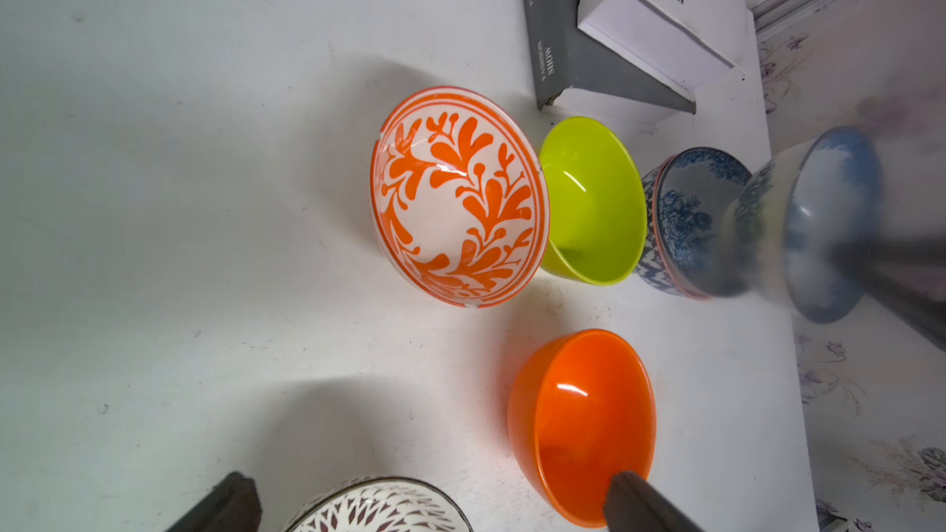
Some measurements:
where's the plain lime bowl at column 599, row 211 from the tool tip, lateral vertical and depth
right by 134mm, up by 2mm and forward by 228mm
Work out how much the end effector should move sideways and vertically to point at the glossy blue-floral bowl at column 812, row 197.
right by 275mm and up by 20mm
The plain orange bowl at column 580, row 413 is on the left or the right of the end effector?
right
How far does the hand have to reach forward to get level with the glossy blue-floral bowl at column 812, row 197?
200mm
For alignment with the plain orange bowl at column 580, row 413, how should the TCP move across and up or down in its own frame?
right by 109mm and down by 118mm
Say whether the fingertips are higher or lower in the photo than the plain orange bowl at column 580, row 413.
lower
